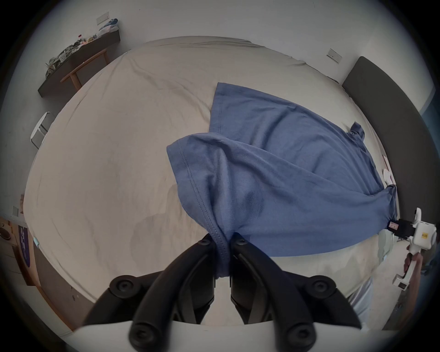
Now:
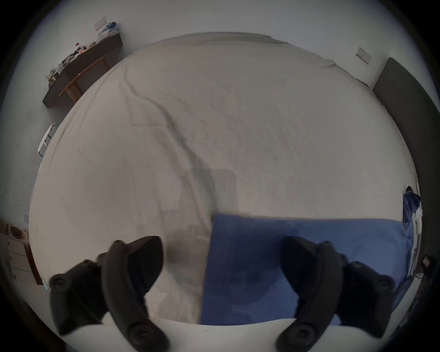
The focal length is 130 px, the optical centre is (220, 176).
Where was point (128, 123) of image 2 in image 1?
[158, 87]
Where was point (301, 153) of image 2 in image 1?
[253, 100]
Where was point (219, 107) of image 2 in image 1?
[212, 83]
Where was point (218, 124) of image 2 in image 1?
[212, 89]
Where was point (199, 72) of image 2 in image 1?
[198, 67]
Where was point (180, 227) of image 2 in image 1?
[198, 118]
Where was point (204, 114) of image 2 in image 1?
[205, 85]
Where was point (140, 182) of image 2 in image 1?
[174, 106]
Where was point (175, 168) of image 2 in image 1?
[193, 101]
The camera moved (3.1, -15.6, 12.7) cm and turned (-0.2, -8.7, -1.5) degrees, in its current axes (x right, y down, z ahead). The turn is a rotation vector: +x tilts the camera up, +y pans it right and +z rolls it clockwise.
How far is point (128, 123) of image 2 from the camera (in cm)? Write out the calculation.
In image 1: (158, 87)
Lens distortion: too large to triangulate
Depth ≈ 16.3 cm
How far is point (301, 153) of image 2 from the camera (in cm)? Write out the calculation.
In image 1: (253, 100)
Lens distortion: too large to triangulate
Depth ≈ 13.5 cm
